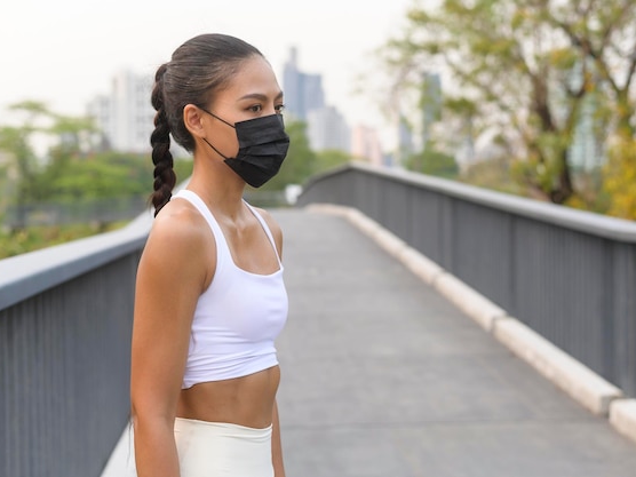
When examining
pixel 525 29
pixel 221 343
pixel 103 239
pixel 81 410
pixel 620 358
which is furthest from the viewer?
pixel 525 29

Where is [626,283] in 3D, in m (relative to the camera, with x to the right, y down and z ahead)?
(1.84, 0.27, 6.35)

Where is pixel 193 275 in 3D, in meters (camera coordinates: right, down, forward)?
(-0.23, 0.07, 1.95)

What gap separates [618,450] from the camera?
5.92m

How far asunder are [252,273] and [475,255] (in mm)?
8625

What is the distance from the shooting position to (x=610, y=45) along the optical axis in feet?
96.9

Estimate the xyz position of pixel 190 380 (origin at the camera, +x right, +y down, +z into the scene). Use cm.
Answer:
(-24, 27, 204)

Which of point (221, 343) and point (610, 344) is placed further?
point (610, 344)

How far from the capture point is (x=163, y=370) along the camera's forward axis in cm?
195

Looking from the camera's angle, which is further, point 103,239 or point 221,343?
point 103,239

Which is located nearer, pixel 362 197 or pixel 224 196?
pixel 224 196

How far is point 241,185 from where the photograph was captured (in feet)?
7.26

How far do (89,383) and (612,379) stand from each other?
3.50 m

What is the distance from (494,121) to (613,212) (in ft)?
19.5

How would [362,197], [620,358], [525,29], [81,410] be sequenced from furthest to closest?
[525,29]
[362,197]
[620,358]
[81,410]

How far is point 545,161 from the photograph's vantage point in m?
32.0

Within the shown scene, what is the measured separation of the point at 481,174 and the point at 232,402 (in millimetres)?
36220

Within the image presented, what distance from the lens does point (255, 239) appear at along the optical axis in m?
2.21

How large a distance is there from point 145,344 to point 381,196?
15.9 metres

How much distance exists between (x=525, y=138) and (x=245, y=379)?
31.3 metres

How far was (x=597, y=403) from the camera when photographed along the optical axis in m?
6.55

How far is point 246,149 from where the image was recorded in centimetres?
215

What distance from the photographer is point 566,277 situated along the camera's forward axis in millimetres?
7493
